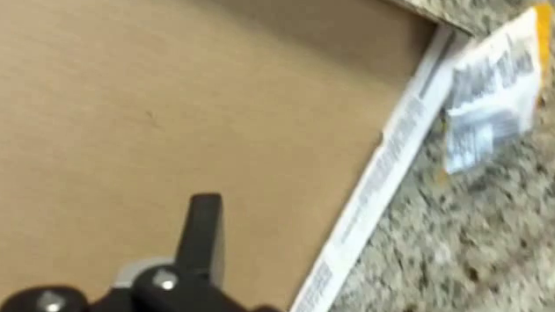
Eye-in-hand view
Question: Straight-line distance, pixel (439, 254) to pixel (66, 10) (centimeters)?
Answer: roughly 29.2 cm

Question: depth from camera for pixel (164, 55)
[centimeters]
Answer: roughly 37.8 cm

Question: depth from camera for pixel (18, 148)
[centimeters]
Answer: roughly 38.2 cm

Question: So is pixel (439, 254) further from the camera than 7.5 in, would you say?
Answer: yes

